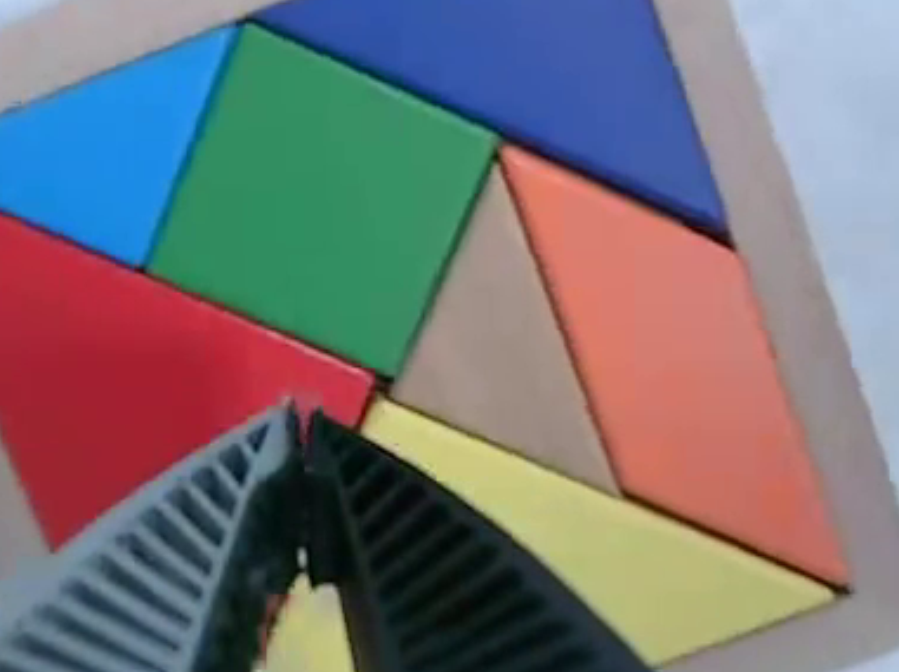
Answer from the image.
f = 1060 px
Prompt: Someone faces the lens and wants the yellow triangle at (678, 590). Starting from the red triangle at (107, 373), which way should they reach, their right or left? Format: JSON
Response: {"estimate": "left"}

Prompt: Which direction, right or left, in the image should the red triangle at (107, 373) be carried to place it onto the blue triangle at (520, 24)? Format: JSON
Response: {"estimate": "right"}

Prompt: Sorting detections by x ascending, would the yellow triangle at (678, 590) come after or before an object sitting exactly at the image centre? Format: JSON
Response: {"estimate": "after"}

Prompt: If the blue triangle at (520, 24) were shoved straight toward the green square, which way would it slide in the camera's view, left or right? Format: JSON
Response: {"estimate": "left"}

